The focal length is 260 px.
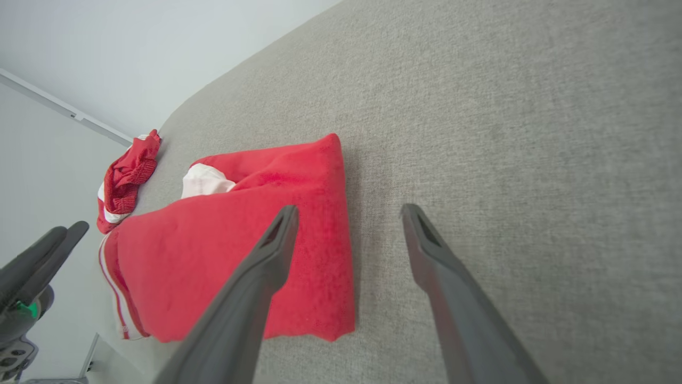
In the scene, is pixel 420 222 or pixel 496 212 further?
pixel 496 212

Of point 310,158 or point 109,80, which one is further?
point 109,80

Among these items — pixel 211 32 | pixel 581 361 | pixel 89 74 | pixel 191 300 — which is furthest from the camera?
pixel 89 74

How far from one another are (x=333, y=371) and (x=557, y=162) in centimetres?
14.6

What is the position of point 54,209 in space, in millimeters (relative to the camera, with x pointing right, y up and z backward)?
(-1051, -71, -910)

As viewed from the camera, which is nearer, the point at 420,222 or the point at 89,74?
the point at 420,222

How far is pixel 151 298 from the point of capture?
0.524 feet

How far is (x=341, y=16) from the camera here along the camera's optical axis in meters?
0.279

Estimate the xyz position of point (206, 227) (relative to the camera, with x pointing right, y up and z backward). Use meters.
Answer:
(-0.078, -0.022, -0.152)

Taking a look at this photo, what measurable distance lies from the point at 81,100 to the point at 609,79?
1426 mm

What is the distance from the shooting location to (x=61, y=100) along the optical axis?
970mm

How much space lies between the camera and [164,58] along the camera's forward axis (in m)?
0.701

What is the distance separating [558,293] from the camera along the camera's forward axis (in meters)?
0.095

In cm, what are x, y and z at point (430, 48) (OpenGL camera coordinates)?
(6.1, 9.7, -18.0)

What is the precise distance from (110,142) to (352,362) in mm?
1420

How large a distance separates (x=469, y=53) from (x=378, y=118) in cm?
6.7

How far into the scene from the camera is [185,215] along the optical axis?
0.161m

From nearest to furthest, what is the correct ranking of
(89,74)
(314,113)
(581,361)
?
(581,361)
(314,113)
(89,74)

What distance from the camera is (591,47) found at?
12.2 cm

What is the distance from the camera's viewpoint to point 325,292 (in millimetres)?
128

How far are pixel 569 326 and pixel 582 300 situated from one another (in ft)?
0.034

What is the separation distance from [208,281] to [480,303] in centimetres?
13.5

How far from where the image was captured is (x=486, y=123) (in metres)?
0.134
